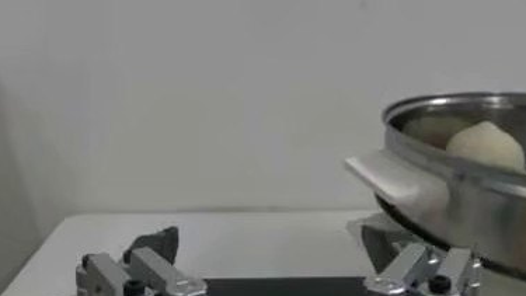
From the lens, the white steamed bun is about 46.4 cm away.
